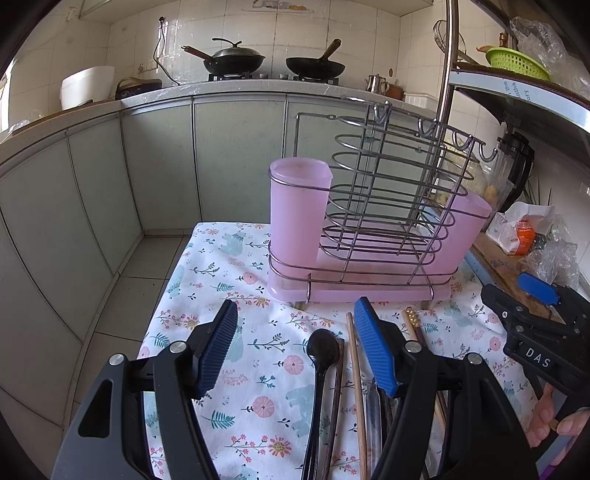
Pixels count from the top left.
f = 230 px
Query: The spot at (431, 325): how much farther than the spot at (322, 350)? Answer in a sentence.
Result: The gap is 3.5cm.
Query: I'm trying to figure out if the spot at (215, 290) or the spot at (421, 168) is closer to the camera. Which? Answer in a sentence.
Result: The spot at (215, 290) is in front.
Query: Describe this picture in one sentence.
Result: Black gripper jaws reach into a tiled kitchen where a metal dish rack with pink plastic holders stands on a floral cloth, with spoons and chopsticks lying in front of it and two pans on the counter behind.
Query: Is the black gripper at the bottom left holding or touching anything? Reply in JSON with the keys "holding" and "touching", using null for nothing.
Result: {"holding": null, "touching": null}
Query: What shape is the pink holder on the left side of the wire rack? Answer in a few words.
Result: A tall, cup-like cylinder
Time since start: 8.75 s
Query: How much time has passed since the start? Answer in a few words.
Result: 8.75 s
